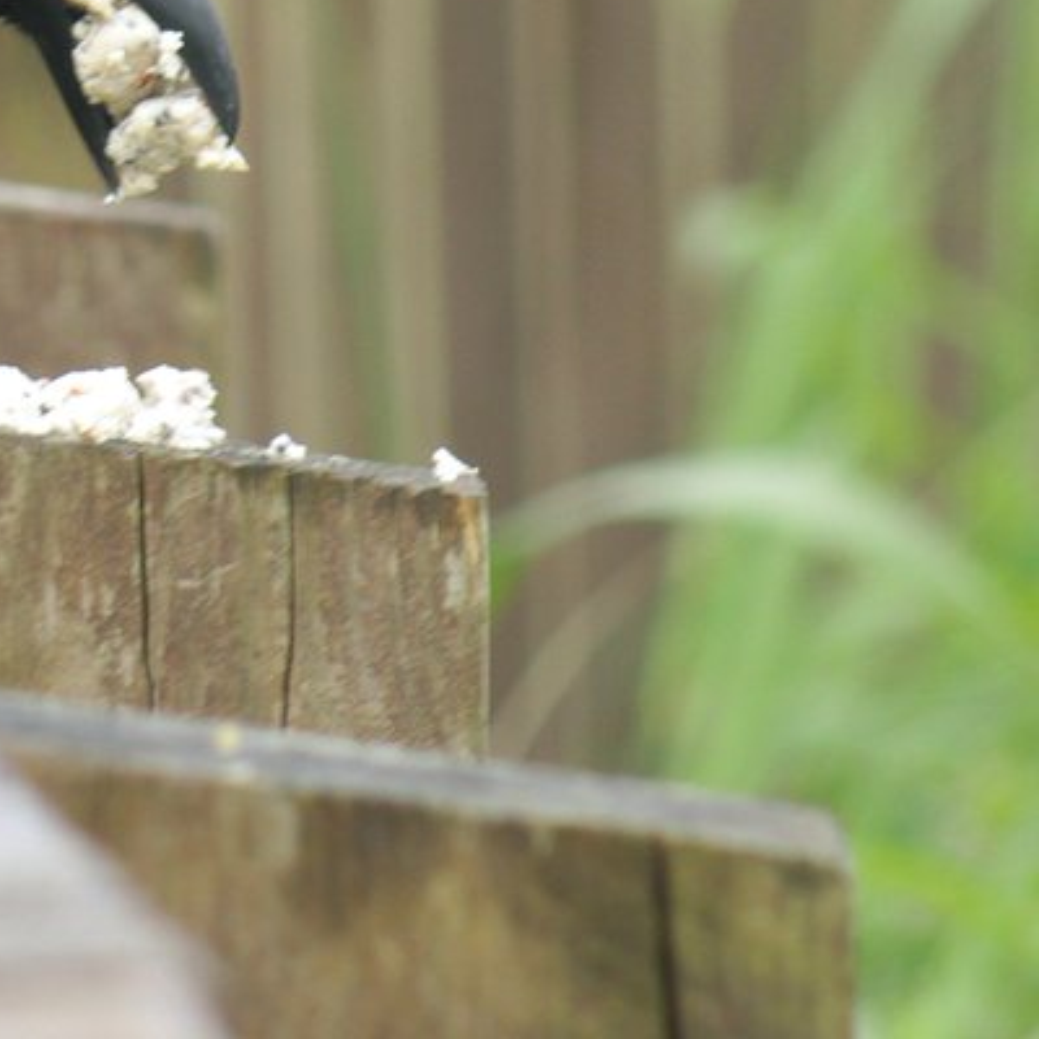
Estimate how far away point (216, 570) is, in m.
6.663
